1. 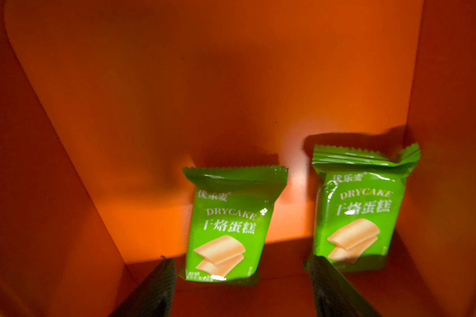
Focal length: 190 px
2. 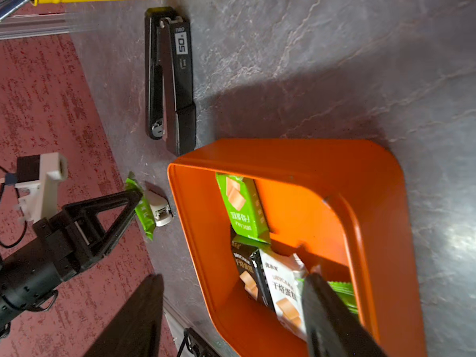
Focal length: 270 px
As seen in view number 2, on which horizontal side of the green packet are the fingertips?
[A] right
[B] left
A
